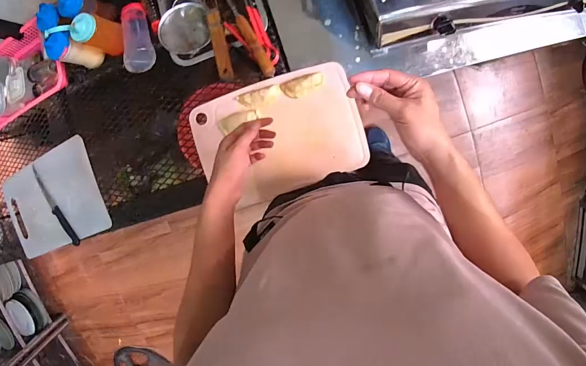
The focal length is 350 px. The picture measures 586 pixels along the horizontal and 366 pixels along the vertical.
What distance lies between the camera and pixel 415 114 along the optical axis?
0.388 m

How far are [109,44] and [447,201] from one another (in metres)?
0.708

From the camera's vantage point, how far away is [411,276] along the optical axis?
273 mm

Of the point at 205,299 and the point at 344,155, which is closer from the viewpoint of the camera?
the point at 205,299

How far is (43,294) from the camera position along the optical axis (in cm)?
159.9

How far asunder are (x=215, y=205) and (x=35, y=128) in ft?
2.209

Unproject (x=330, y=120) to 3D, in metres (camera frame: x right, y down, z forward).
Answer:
(0.076, -0.128, 0.693)

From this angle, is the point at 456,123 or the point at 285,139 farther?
the point at 456,123

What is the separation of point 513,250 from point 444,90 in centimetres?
123.6

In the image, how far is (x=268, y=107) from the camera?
0.694 meters

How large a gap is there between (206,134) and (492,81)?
128.7 cm

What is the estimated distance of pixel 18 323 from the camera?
1.318m

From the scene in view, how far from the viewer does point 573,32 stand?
613mm

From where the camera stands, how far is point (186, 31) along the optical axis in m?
0.643

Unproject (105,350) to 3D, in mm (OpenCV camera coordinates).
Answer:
(-1116, 994, 1646)

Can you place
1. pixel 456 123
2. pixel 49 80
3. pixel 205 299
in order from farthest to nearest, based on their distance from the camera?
1. pixel 456 123
2. pixel 49 80
3. pixel 205 299

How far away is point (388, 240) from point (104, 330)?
1922 millimetres

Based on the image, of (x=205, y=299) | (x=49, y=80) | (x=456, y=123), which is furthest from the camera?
(x=456, y=123)

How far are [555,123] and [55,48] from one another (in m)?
1.981

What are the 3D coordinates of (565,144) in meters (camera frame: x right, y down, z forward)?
(1.404, -0.180, 1.366)

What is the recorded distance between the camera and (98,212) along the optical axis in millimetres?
744

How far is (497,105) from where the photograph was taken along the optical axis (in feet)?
4.392
